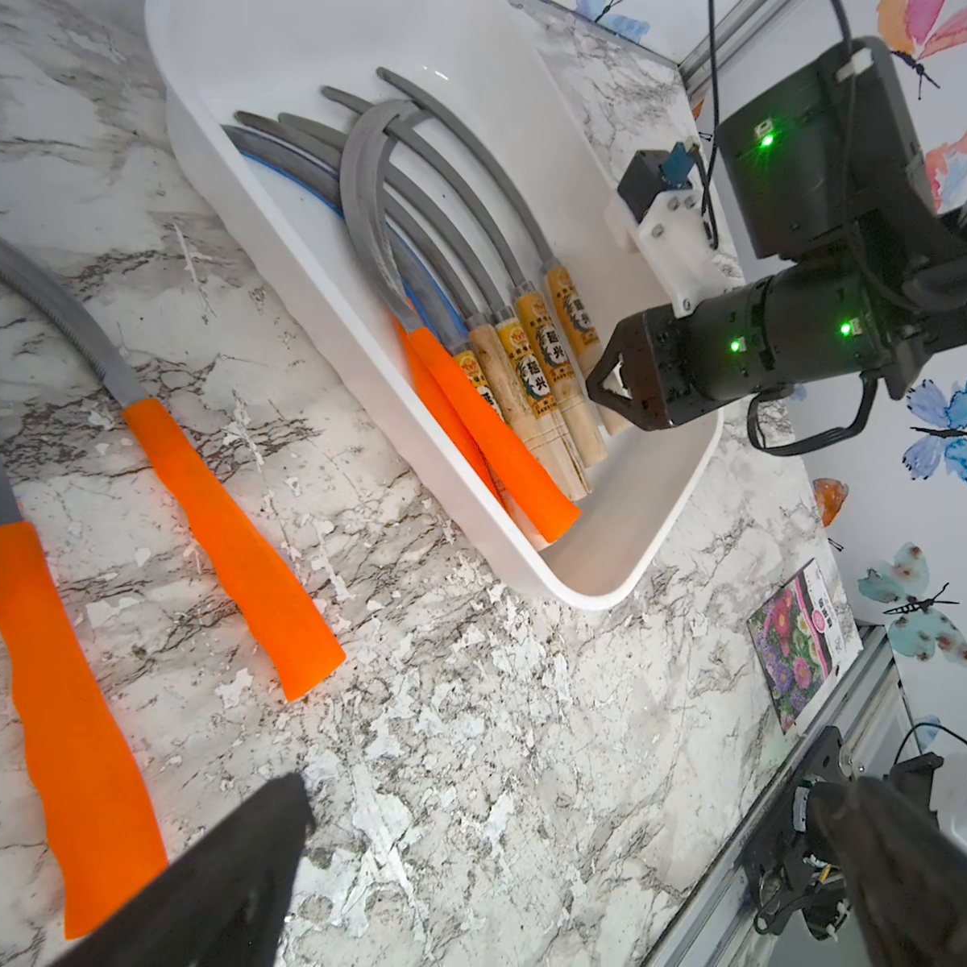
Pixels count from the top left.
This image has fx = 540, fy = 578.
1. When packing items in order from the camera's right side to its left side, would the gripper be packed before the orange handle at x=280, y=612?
Yes
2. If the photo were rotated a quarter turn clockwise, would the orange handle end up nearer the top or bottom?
Top
